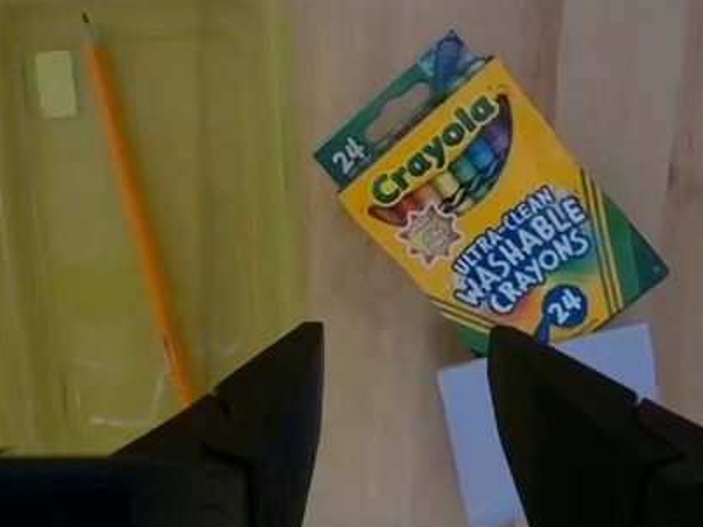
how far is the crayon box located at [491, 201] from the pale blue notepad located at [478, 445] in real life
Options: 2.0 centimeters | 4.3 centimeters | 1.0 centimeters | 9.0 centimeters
9.0 centimeters
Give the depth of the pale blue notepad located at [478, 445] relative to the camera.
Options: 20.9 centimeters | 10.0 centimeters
20.9 centimeters
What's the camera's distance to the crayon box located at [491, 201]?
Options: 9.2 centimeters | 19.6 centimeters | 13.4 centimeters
19.6 centimeters
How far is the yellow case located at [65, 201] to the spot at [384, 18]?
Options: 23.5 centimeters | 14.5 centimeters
14.5 centimeters
